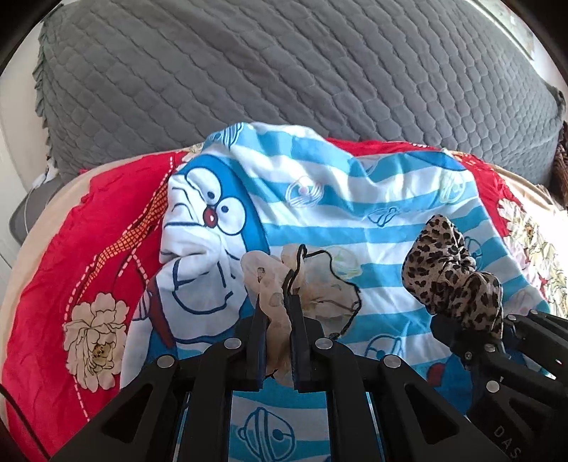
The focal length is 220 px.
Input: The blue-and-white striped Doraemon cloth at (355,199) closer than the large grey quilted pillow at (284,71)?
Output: yep
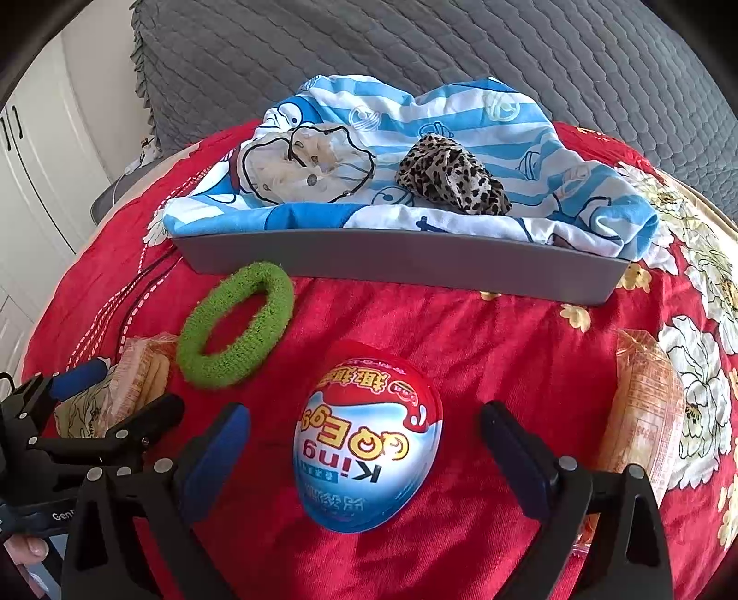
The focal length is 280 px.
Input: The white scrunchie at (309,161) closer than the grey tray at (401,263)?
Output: nope
